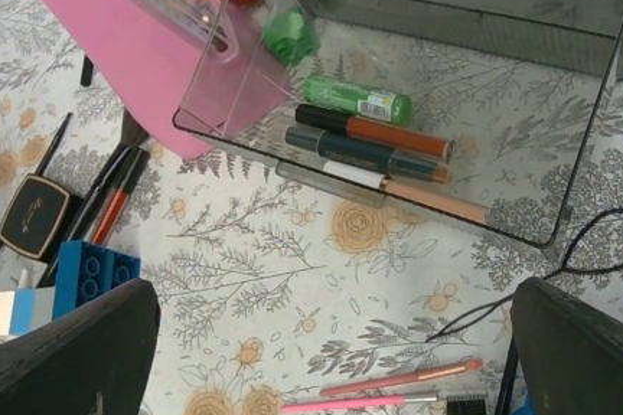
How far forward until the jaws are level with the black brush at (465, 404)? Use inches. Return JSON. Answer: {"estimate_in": 2.7}
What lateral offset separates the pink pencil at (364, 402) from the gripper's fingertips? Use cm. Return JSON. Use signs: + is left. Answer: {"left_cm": -1.7}
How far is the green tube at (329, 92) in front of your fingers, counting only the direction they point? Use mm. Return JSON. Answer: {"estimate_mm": 221}
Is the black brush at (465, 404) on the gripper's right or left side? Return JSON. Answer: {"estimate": "right"}
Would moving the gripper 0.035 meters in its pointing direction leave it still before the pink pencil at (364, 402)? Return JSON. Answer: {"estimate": true}
